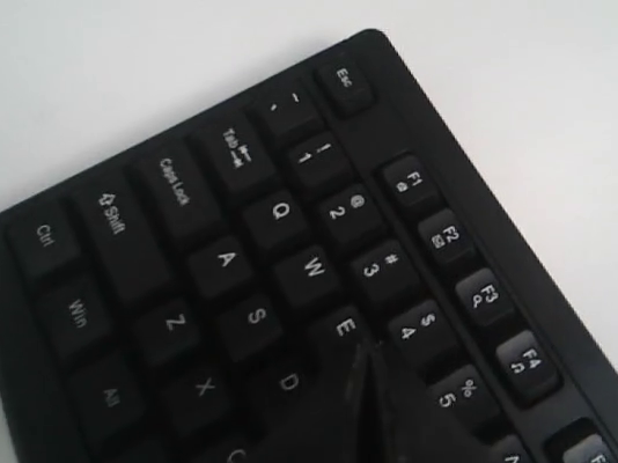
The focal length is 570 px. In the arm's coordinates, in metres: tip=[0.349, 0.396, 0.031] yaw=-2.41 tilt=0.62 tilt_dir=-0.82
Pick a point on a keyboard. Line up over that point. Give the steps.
Keyboard: at (174, 286)
Where the gripper would land: (365, 413)
Offset right in the picture ~ -0.051 m
Offset up in the picture ~ 0.033 m
Picture right, in the arm's axes = (cos(yaw), sin(yaw)) = (cos(-2.41), sin(-2.41)) = (-0.744, -0.668)
Picture up, in the arm's axes = (-sin(yaw), cos(yaw)) = (0.668, -0.744)
Move = offset right * picture right + offset up * picture up = -0.051 * (-0.744, -0.668) + 0.033 * (0.668, -0.744) = (0.060, 0.010) m
Target = tip + move = (0.349, 0.396) + (0.060, 0.010) = (0.409, 0.406) m
Distance to move = sqrt(0.060**2 + 0.010**2) = 0.061 m
Already lined up (within 0.02 m)? 0.061 >= 0.02, so no
